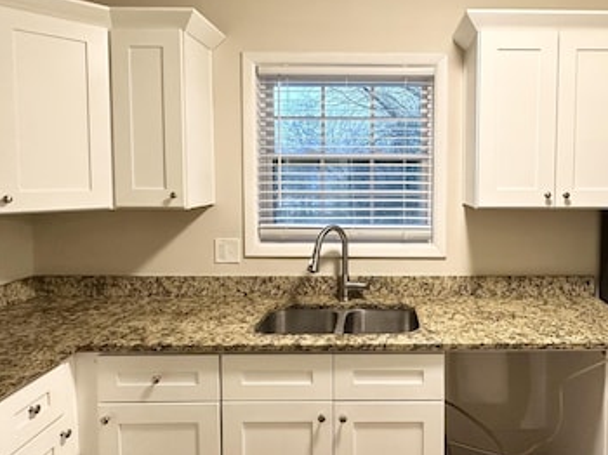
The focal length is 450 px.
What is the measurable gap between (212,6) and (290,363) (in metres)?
1.74

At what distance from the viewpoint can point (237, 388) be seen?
5.83 feet

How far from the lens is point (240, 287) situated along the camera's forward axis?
2395 mm

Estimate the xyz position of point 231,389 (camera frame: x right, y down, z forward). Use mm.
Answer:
(-237, 591, 1781)

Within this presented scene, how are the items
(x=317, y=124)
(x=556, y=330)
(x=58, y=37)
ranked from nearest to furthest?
(x=556, y=330)
(x=58, y=37)
(x=317, y=124)

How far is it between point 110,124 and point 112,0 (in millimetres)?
752

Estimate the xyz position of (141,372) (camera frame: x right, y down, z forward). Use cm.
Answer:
(-56, 52, 183)

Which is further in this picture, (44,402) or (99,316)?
(99,316)

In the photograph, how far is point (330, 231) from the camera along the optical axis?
2269mm

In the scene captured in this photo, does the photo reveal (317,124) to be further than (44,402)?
Yes

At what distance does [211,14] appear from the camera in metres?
2.29

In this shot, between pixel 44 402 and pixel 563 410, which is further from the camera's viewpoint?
pixel 563 410

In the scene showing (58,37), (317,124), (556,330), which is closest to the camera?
(556,330)

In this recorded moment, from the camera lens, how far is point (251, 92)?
2280mm

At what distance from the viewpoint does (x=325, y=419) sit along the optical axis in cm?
174

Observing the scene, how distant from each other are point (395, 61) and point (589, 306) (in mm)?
1497

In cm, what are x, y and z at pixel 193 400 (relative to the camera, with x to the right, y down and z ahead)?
(-38, 63, 181)

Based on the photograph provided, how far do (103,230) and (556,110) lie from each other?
225 cm

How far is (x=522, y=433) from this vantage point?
225 cm

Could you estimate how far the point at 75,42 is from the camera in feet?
6.39

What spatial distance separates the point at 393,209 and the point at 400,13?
98 centimetres

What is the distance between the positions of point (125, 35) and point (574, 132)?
6.40 feet

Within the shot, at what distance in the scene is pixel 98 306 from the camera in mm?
2337
